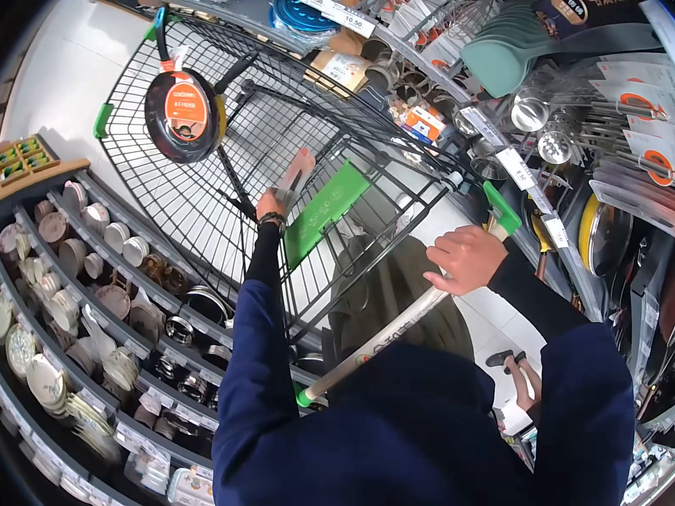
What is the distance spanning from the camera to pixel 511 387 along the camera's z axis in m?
2.15

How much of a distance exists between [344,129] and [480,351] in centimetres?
200.8

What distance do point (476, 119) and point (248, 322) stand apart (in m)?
0.51

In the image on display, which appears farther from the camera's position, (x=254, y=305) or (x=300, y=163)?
(x=300, y=163)

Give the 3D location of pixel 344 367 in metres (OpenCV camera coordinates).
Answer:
(0.010, 0.202, 0.430)

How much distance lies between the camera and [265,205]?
615mm

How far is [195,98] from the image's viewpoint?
520 mm

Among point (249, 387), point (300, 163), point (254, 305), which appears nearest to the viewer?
point (249, 387)

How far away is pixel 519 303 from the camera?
0.952 feet

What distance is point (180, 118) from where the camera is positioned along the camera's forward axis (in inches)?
22.60

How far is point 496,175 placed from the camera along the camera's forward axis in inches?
33.99

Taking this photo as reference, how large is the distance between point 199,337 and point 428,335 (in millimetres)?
1041

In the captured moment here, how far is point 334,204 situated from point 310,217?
0.09 m

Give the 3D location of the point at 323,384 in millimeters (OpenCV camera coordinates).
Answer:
(-31, 245, 445)

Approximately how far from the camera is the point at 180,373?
855mm

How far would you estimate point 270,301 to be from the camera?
0.42m

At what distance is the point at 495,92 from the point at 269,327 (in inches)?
20.88

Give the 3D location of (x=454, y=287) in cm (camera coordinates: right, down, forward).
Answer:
(16.3, 4.8, 33.6)

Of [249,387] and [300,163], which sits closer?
[249,387]

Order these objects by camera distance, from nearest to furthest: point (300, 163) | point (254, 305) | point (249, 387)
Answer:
point (249, 387) → point (254, 305) → point (300, 163)

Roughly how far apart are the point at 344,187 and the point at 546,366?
52.4cm

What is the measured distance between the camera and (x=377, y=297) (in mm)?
726
